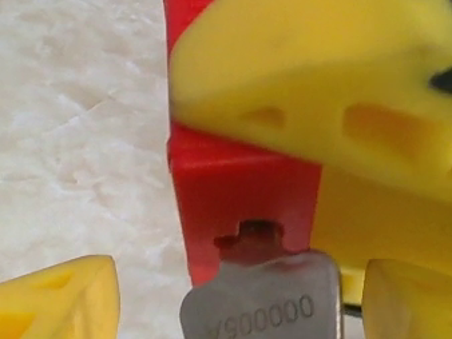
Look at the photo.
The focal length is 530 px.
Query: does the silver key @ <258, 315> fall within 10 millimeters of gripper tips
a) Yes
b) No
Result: b)
